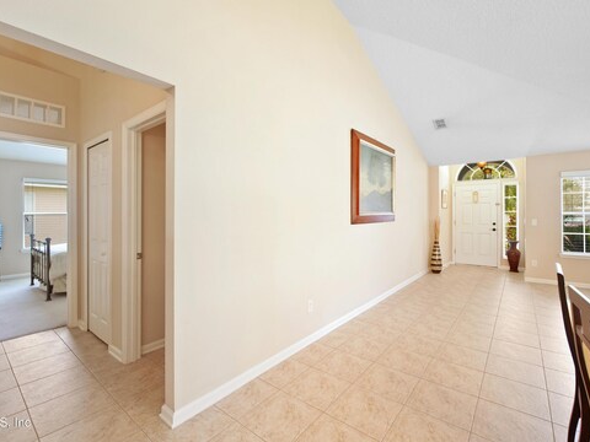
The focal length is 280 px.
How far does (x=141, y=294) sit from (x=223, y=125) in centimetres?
165

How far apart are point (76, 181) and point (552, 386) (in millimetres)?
4639

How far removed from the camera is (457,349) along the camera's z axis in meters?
2.45

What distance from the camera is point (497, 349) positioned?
7.97 ft

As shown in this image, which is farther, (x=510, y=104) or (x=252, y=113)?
(x=510, y=104)

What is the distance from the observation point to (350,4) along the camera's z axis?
298cm

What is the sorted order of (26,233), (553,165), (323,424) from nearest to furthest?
(323,424) < (553,165) < (26,233)

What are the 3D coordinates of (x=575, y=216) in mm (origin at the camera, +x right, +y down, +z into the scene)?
(4903, -74, 4557)

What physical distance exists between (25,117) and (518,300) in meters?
6.36

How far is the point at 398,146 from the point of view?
14.5 ft

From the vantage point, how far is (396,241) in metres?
4.33

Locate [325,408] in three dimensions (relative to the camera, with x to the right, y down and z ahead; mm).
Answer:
(201, 1203, 1772)

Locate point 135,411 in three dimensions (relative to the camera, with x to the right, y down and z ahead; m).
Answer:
(-1.00, 1.21, 1.82)

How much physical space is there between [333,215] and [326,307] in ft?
3.19

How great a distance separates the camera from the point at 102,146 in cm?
280

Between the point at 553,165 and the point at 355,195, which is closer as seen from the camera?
the point at 355,195

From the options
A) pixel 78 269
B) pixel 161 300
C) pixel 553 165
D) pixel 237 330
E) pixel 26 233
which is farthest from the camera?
pixel 26 233

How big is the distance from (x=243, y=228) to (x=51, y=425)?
1.61 meters

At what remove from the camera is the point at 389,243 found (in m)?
4.10

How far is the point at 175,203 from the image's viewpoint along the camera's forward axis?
170cm

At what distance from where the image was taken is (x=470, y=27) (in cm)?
271

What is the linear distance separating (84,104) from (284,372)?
341 cm

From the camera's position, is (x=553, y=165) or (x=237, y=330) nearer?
(x=237, y=330)
